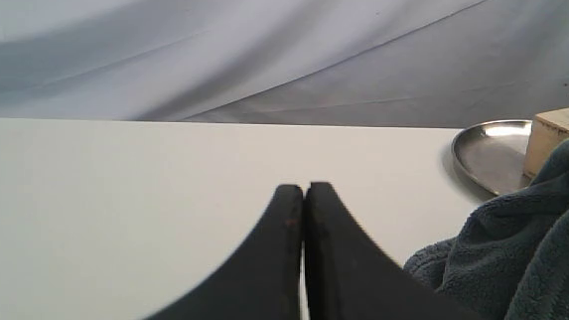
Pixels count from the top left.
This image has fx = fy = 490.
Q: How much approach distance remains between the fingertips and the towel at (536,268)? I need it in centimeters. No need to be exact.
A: Something like 4 cm.
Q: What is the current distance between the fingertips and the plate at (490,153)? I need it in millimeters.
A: roughly 371 mm
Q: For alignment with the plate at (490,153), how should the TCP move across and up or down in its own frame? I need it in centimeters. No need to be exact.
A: It's 17 cm right and 13 cm down in the gripper's frame.
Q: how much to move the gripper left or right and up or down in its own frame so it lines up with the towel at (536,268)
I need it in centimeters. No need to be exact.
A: Move 8 cm right and 4 cm down.
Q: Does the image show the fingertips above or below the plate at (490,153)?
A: In the image, the fingertips are below the plate at (490,153).
